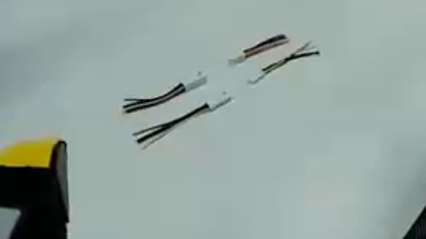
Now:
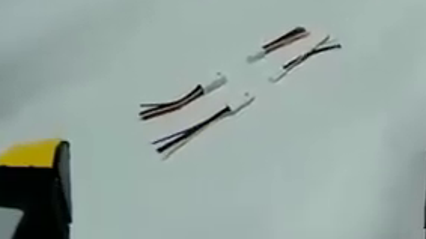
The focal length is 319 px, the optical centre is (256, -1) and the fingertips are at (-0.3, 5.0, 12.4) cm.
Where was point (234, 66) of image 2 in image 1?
[215, 67]
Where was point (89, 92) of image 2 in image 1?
[77, 87]
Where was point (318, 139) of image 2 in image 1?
[292, 137]
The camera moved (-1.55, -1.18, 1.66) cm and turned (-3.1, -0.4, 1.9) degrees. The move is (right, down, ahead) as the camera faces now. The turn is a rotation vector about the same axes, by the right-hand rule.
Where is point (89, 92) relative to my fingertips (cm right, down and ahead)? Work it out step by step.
Match in image 1: (77, 87)
Lens distortion: too large to triangulate
Depth by eye ≈ 29.7 cm
Right of the camera ≈ -17.9 cm
Down from the camera ≈ 10.0 cm
From the fingertips = (right, down, depth) − fingertips = (-17.9, 10.0, 29.7) − (-0.3, 5.0, 12.4) = (-17.6, 5.0, 17.3) cm
Between the fingers? no
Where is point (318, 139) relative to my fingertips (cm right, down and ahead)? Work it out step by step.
Match in image 1: (292, 137)
Lens distortion: noticeable, but triangulation still works here
Corrected for the turn = (292, 137) rotated by (3.1, 0.4, -1.9) degrees = (298, 116)
Disparity in y = 116 − 139 = -23 px
Pixels from centre = 116 − (-1) = 117 px
Depth = (focal length × move down − pixels from centre × move ahead) / disparity = (319 × (-1.18) − 117 × 1.66) / (-23) = (-376.42 − 194.22) / (-23) = -570.64 / (-23) = 24.8 cm
Right of the camera ≈ 5.2 cm
Down from the camera ≈ 11.8 cm
From the fingertips = (right, down, depth) − fingertips = (5.2, 11.8, 24.8) − (-0.3, 5.0, 12.4) = (5.5, 6.8, 12.4) cm
Between the fingers? no
